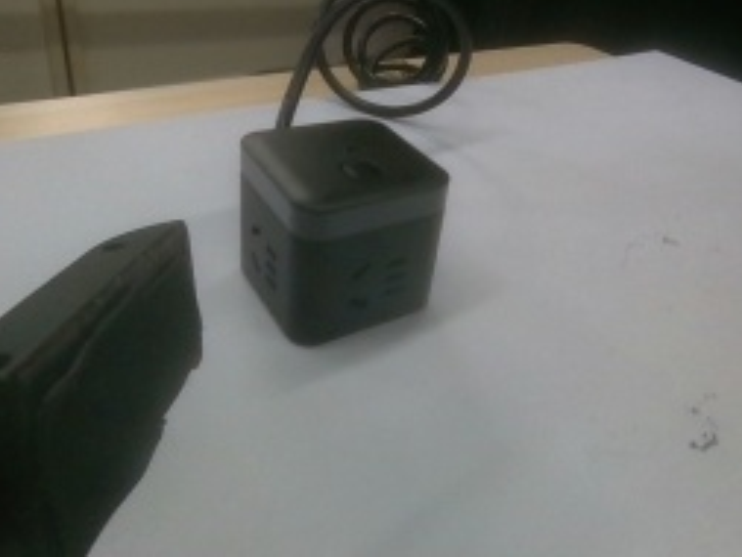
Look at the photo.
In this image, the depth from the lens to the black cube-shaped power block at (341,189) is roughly 21 centimeters.
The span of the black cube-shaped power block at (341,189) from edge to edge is 7 centimeters.
